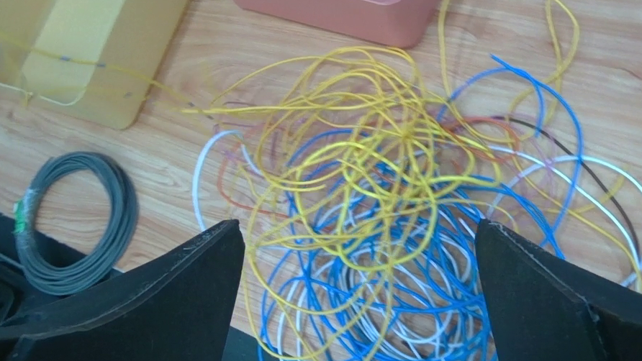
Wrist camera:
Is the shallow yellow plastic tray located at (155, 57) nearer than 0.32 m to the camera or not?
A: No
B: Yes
A
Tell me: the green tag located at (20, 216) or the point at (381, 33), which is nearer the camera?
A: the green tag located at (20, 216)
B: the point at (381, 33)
B
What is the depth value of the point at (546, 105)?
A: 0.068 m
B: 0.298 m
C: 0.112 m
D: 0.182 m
B
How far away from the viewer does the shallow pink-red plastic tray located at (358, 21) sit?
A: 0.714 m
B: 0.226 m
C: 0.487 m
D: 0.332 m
D
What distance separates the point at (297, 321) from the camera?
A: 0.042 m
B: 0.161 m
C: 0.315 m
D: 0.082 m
C
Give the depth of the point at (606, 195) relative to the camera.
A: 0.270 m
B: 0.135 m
A
